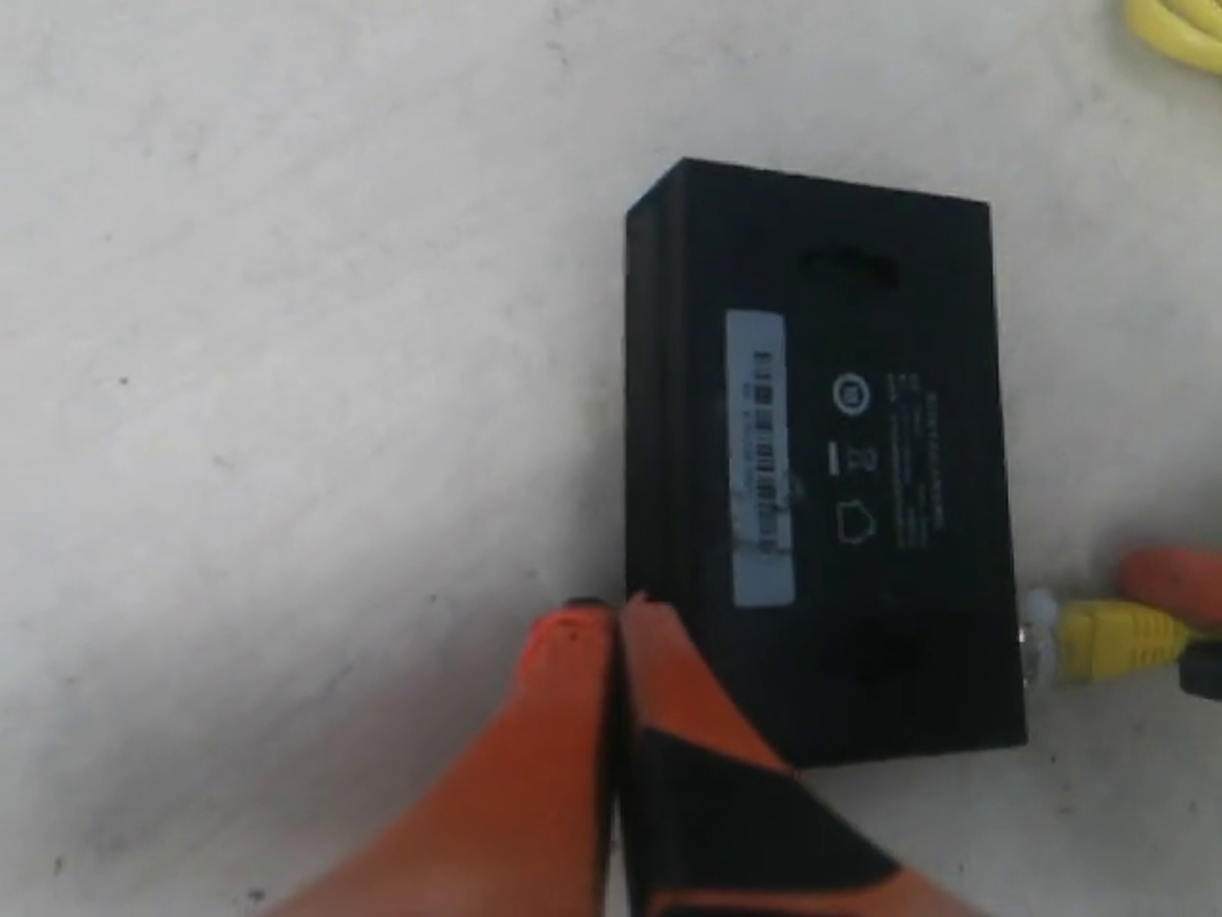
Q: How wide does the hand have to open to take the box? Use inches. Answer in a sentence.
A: Width-wise, the box comes in at 2.2 inches.
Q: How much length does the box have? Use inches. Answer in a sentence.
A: From one end to the other, the box is roughly 3.1 inches.
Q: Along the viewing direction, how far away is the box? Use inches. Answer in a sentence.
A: Seen from the camera, the box lies at a depth of 5.0 inches.
